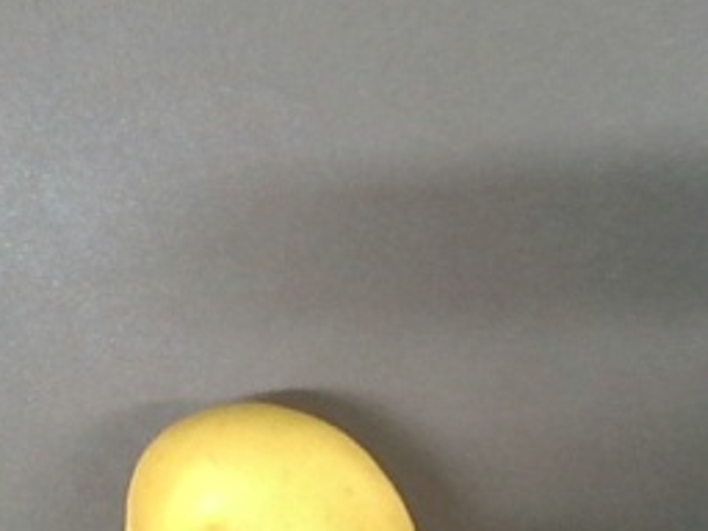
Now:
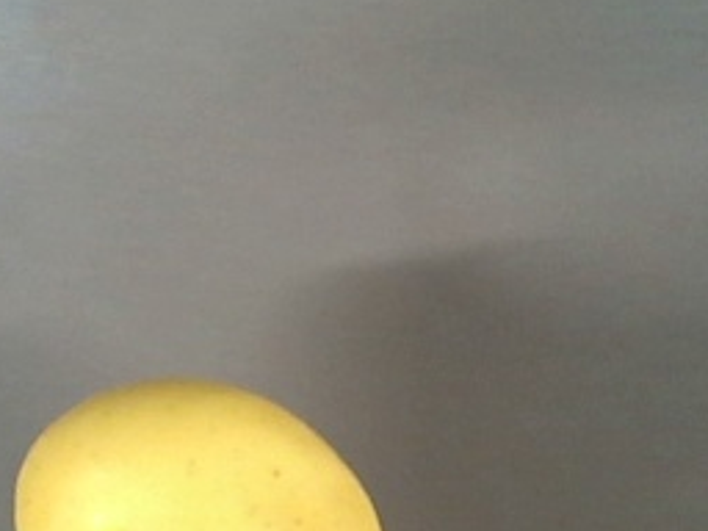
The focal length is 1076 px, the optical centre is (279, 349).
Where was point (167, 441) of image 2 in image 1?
moved
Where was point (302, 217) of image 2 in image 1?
out of view
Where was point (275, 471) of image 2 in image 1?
moved
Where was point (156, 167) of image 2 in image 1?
out of view
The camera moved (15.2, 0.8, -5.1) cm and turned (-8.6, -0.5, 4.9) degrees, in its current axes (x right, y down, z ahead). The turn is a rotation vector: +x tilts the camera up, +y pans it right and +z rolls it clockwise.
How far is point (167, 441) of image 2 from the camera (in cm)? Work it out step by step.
In image 1: it moved, so can't triangulate
Depth ~ 13.9 cm
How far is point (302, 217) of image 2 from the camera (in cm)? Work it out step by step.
In image 1: out of view, so can't triangulate
Depth ~ 25.3 cm
